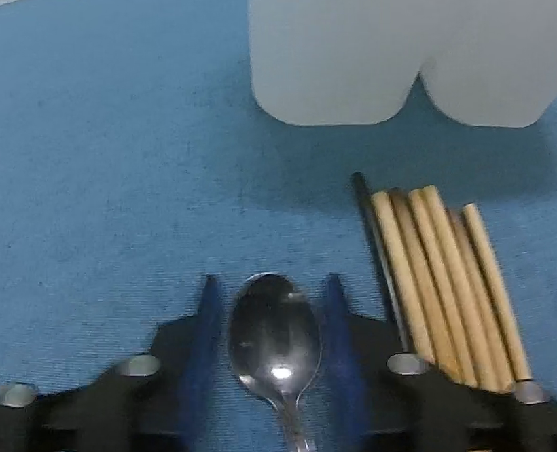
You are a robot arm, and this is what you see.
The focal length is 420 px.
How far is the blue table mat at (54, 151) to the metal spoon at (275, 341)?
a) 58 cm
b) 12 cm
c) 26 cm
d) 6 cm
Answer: b
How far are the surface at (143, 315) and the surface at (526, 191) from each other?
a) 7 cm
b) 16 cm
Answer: b
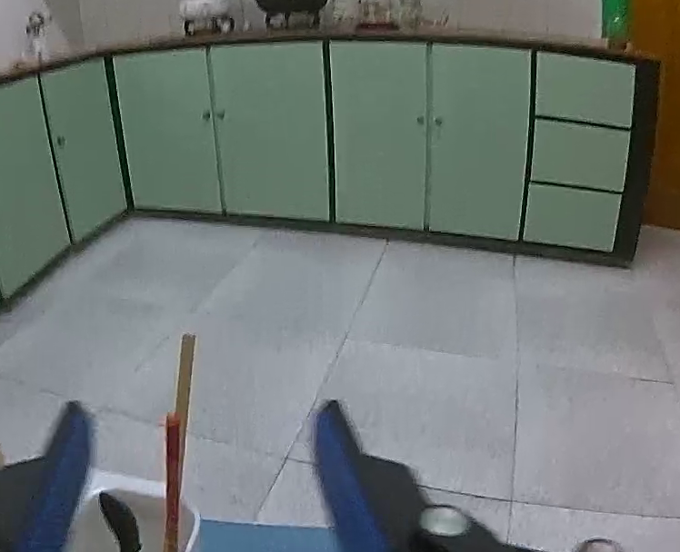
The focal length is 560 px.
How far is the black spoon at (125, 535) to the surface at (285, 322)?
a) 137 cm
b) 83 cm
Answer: a
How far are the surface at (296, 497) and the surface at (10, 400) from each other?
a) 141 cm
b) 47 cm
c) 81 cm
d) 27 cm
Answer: c
